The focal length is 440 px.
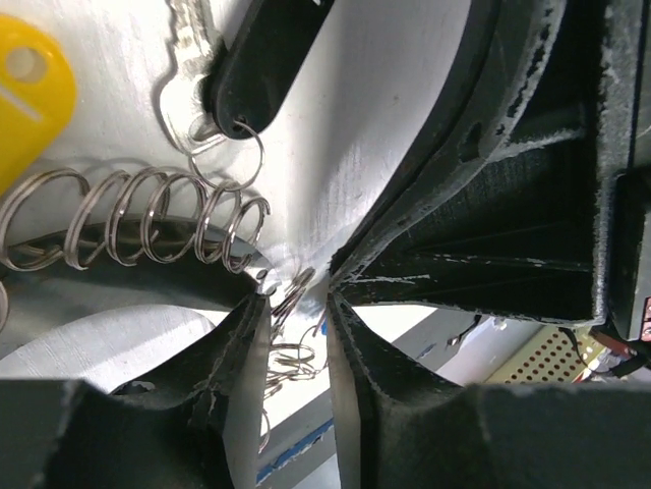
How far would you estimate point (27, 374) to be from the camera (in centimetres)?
10.5

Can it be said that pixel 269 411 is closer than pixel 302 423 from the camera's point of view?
Yes

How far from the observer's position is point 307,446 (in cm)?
29.5

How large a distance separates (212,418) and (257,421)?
0.192ft

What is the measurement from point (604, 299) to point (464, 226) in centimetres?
3.8

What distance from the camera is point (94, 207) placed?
0.09m

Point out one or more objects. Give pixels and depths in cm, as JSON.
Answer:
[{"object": "black oval tag", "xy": [265, 52], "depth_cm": 9.8}]

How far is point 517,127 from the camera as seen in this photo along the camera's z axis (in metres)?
0.09

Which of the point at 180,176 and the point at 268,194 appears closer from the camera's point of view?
the point at 180,176

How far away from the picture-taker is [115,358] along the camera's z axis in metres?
0.12

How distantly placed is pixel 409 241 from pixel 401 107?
0.170 feet

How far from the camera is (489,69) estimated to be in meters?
0.08

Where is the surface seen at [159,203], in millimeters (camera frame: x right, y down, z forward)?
(-39, -10, 102)

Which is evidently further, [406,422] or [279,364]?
[279,364]

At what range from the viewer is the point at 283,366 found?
0.660ft

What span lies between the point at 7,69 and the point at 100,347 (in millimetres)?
75

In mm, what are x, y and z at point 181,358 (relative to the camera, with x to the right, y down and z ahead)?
(-29, 23, 87)

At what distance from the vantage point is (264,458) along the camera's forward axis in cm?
25.8
